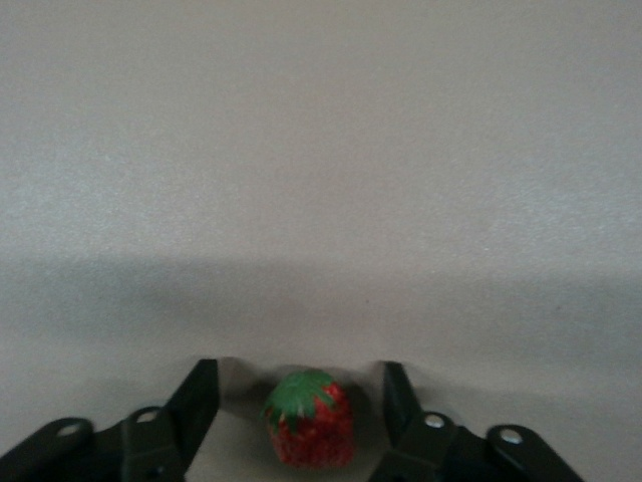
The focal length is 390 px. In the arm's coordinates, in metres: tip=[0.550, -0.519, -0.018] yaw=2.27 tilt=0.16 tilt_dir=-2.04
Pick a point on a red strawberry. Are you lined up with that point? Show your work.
Red strawberry: pixel (308, 412)
Spot straight below the gripper: (299, 392)
Gap right in the image ≈ 0.008 m
Gap up in the image ≈ 0.005 m, after correcting for the viewing angle (in raw pixels, the point is below the landing spot)
Image right, in the arm's axes = (cos(yaw), sin(yaw)) = (cos(2.27), sin(2.27)) = (-0.644, 0.765)
Image up, in the arm's axes = (-sin(yaw), cos(yaw)) = (-0.765, -0.644)
Move = gap right × image right + gap up × image up = 0.008 × (-0.644, 0.765) + 0.005 × (-0.765, -0.644) = (-0.009, 0.003) m
Goal = tip + move = (0.550, -0.519) + (-0.009, 0.003) = (0.541, -0.516) m
Length of the move = √((-0.009)² + 0.003²) = 0.009 m
Lined up (within 0.02 m)? 0.009 < 0.02, so yes
